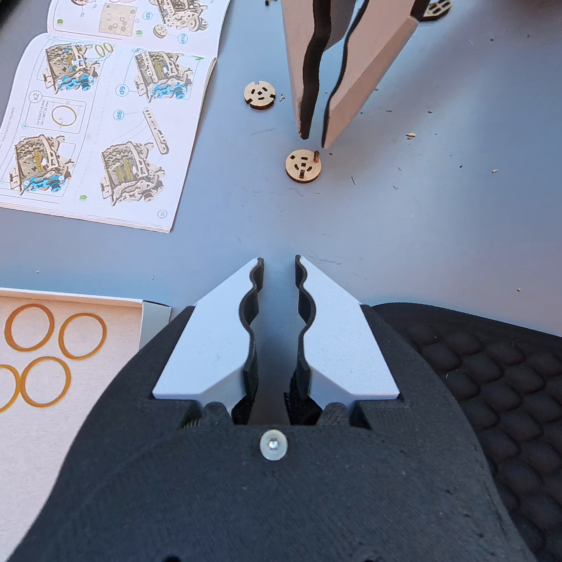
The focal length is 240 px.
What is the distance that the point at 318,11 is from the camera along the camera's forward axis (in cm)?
10.9

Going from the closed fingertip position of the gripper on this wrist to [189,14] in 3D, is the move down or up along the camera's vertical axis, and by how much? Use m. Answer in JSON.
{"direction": "up", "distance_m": 0.207}

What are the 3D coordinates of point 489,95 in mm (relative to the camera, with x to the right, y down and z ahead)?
(166, -148, 188)

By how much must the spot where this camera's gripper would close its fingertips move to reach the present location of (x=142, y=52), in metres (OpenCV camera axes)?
(-0.109, -0.167, 0.034)

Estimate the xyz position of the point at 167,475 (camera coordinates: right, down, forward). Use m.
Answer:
(-0.022, 0.038, 0.046)

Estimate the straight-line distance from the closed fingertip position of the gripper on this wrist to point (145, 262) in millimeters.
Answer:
89

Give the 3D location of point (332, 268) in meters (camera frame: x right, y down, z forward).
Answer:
(0.034, -0.008, 0.157)

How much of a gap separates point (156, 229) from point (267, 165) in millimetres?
90

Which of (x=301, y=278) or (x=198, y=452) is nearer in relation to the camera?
(x=198, y=452)

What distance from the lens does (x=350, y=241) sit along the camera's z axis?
161mm

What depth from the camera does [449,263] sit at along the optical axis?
0.158 m

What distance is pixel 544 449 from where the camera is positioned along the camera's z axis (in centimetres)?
11.8

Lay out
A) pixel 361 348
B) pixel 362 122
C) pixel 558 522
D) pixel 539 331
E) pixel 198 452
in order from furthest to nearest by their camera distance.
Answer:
pixel 362 122 > pixel 539 331 > pixel 558 522 > pixel 361 348 > pixel 198 452

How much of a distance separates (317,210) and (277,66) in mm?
131

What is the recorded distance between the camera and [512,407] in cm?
12.3

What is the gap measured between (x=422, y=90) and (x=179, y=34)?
0.202 metres

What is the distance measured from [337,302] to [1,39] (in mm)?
335

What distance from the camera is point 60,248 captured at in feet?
0.514

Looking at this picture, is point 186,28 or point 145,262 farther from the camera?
point 186,28

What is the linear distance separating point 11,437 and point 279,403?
151 millimetres

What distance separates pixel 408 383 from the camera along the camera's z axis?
0.217 ft

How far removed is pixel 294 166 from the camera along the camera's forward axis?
0.562 feet

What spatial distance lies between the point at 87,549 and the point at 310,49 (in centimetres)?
18.7

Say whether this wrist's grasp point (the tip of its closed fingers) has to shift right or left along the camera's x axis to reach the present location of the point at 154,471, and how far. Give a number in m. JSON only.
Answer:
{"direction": "left", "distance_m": 0.024}

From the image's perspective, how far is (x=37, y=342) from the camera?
0.468ft

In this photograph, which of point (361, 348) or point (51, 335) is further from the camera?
point (51, 335)

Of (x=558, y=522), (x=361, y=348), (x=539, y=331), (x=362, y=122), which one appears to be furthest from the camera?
(x=362, y=122)
